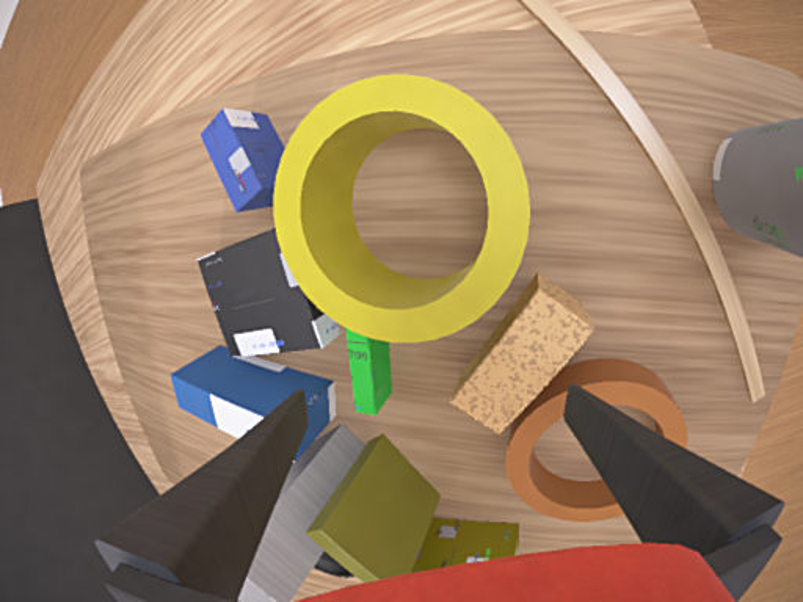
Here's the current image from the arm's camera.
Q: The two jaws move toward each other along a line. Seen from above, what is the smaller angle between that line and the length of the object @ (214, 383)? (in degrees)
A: 4°
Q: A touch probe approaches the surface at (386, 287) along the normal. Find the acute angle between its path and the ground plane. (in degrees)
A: 0°
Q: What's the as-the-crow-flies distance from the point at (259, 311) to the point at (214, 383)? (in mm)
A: 60 mm
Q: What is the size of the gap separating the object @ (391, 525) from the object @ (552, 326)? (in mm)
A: 72 mm
